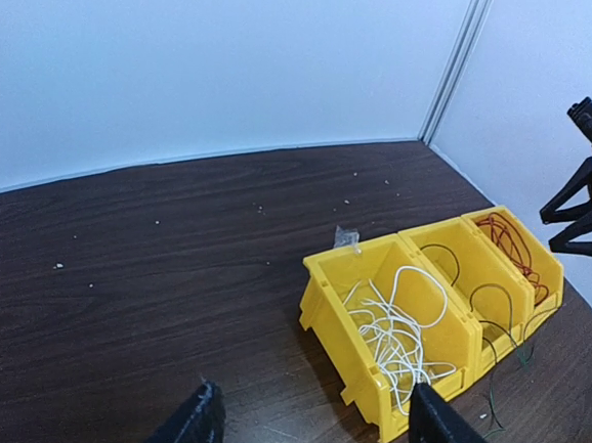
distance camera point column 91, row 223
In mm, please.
399 mm
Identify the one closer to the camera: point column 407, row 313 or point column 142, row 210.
point column 407, row 313
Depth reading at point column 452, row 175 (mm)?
672 mm
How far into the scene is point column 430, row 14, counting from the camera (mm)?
572 mm
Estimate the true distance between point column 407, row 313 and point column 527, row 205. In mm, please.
458 mm
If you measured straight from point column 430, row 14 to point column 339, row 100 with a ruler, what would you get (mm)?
268 mm
